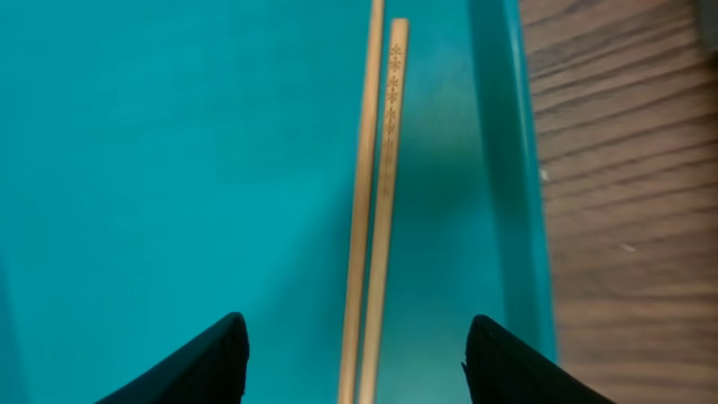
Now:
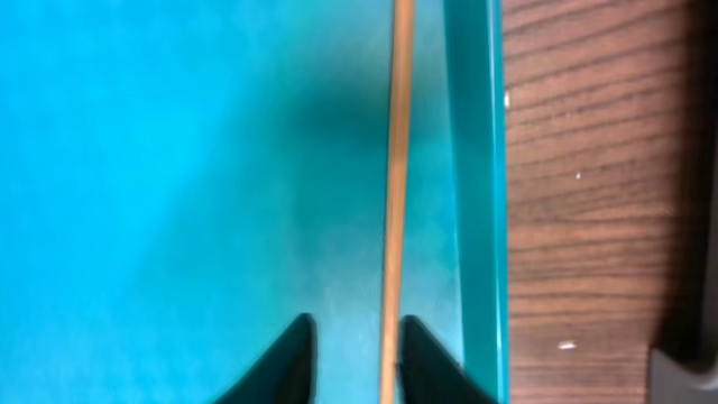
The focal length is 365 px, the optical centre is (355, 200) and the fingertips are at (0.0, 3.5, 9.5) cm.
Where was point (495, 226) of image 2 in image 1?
[539, 298]
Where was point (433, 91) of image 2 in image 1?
[472, 169]
